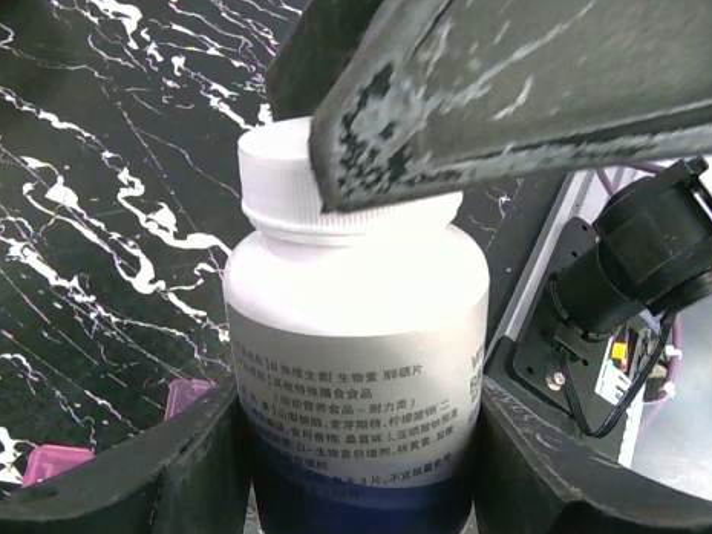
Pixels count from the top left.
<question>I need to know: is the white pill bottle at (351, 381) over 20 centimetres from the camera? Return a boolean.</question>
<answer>False</answer>
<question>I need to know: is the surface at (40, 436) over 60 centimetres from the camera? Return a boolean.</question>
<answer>False</answer>
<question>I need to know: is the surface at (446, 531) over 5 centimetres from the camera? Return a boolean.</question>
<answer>True</answer>
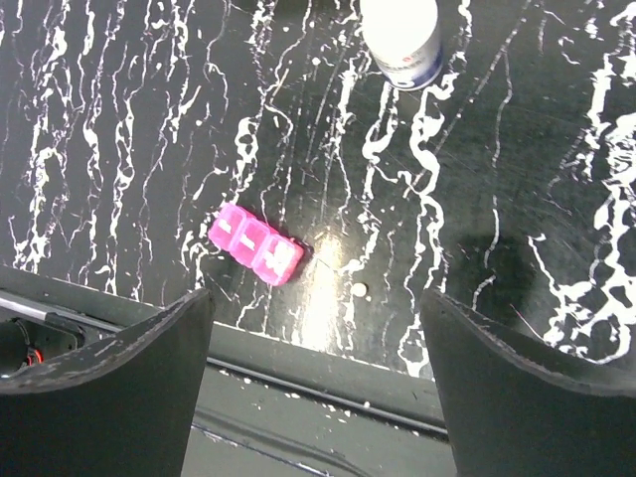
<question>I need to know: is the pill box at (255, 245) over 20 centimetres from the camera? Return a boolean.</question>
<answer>True</answer>
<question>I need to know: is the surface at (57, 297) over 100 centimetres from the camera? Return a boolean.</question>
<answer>False</answer>
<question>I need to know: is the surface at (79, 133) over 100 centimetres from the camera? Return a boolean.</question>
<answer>False</answer>
